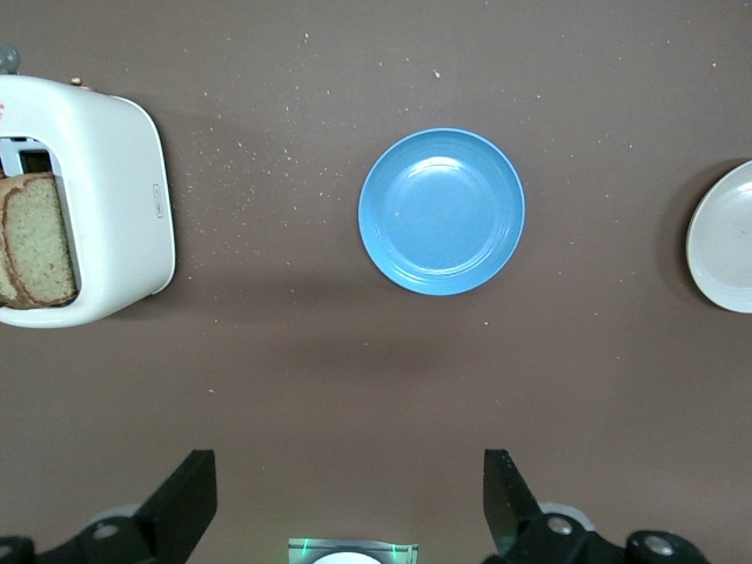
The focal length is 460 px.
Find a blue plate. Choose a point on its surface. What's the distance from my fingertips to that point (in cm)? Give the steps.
Where the fingertips would meet: pixel (351, 458), depth: about 16.4 cm
Blue plate: pixel (442, 199), depth: about 55.2 cm
Forward = object depth - fingertip depth = 55.2 - 16.4 = 38.8 cm
Right of the fingertips: about 8.5 cm
Down from the fingertips: about -16.9 cm
Distance = sqrt(forward^2 + right^2 + down^2) = sqrt(38.8^2 + 8.5^2 + (-16.9)^2) = 43.2 cm
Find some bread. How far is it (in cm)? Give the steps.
Position in the image: (38, 279)
Edge pixels: (23, 175), (40, 306)
Size in pixels = sqrt((40 - 23)^2 + (306 - 175)^2) = 132 px
True size: about 10.5 cm
Distance = focal length * true size / size in pixels = 460 * 10.5 / 132 = 36.6 cm
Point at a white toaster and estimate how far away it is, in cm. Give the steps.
Position in the image: (100, 140)
Edge pixels: (87, 89), (87, 322)
Size in pixels = 322 - 89 = 233 px
True size: about 21.9 cm
Distance = focal length * true size / size in pixels = 460 * 21.9 / 233 = 43.2 cm
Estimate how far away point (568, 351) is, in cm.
61.4
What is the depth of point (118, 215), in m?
0.43
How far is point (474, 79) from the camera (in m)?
0.53
